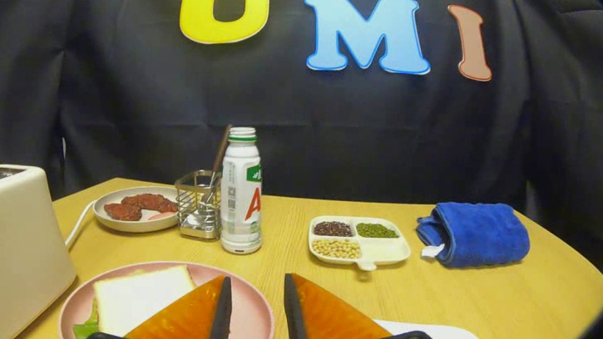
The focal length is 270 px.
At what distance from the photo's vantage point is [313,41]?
69.1cm

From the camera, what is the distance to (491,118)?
732mm

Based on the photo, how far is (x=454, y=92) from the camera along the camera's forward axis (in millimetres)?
716

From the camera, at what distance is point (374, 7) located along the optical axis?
66.3cm

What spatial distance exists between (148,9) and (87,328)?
97.3cm

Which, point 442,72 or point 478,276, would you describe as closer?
point 478,276

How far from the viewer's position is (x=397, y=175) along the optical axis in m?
0.773

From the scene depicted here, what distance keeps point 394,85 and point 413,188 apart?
35.0 cm

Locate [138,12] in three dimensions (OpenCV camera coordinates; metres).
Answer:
(-0.514, -0.611, 0.640)

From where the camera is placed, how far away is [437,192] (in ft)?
2.581

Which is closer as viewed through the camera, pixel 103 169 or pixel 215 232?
pixel 215 232

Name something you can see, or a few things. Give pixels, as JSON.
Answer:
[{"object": "bread", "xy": [135, 297]}]

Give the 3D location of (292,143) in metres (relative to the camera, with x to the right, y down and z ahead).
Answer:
(-0.024, -0.083, 0.751)

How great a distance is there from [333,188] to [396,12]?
2.141ft

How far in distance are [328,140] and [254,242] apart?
1.443ft

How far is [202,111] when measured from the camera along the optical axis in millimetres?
726

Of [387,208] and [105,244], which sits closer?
[105,244]

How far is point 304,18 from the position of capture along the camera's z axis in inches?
26.63
